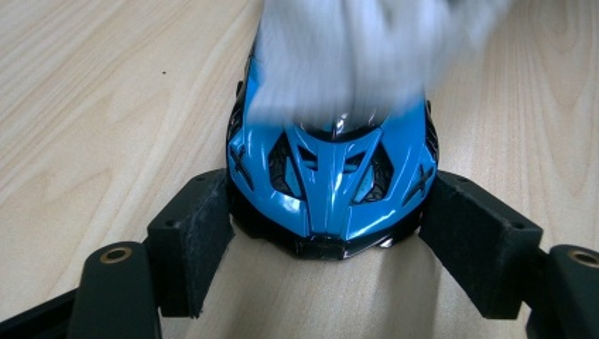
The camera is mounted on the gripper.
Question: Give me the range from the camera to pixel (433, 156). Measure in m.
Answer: 0.085

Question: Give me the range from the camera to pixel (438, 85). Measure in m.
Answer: 0.139

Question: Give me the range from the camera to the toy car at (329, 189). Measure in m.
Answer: 0.080

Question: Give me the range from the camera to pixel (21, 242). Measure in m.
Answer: 0.104

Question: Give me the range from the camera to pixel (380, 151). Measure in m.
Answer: 0.084

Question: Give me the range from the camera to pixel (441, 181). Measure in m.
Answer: 0.082

